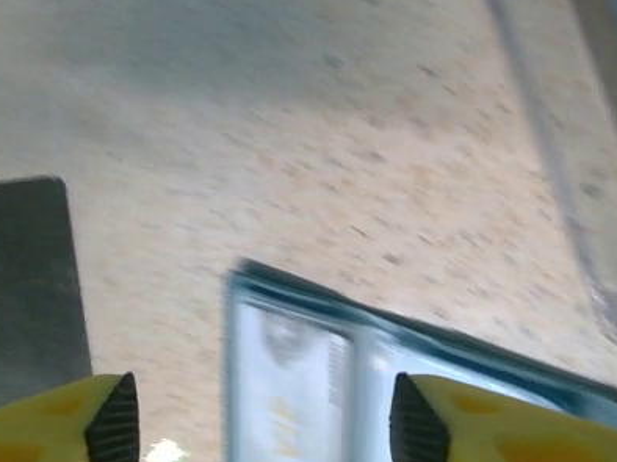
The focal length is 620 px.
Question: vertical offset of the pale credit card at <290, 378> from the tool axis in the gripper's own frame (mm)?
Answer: 108 down

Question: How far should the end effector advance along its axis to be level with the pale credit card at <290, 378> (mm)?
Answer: 116

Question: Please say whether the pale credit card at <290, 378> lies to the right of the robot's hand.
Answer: yes

